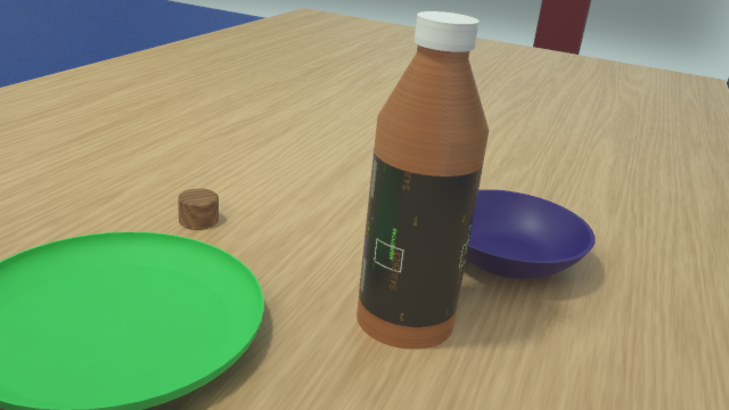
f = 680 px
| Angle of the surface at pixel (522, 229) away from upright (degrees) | 53° |
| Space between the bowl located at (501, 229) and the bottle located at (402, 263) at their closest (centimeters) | 3 centimeters |
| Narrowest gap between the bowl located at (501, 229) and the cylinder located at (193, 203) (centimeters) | 15 centimeters |
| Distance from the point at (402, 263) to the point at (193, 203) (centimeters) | 18 centimeters |
